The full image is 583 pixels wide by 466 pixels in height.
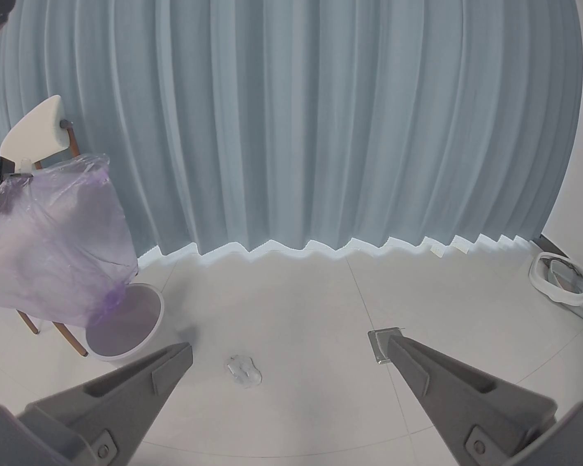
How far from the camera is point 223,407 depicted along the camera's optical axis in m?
0.431

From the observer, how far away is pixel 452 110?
2.011 feet

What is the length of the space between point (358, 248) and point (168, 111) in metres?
0.960

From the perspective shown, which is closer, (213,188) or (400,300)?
(400,300)

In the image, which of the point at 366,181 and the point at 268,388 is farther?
the point at 366,181

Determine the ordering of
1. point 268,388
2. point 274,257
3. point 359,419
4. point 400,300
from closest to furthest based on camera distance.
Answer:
1. point 359,419
2. point 268,388
3. point 400,300
4. point 274,257

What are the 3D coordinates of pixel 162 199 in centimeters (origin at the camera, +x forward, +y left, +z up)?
(81.0, 54.4, 14.5)

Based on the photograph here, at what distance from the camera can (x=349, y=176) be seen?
2.490 feet

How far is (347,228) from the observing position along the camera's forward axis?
0.907 m

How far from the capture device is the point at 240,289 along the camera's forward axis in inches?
31.25

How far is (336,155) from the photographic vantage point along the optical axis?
0.747 meters

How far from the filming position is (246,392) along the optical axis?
46.9cm

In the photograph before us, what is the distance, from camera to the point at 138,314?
509mm

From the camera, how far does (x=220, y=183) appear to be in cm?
84.4

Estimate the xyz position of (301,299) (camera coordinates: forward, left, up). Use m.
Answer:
(0.748, -0.038, -0.240)

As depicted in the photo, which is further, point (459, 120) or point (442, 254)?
point (442, 254)

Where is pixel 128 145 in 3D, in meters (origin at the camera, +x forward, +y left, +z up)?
(0.631, 0.600, 0.325)

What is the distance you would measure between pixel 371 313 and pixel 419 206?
0.523 m

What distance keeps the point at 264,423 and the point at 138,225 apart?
3.111ft

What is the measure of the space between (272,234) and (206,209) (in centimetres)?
31.8

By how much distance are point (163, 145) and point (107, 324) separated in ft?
2.164

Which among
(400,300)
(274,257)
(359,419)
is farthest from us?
(274,257)

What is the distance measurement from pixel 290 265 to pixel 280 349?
38.6cm
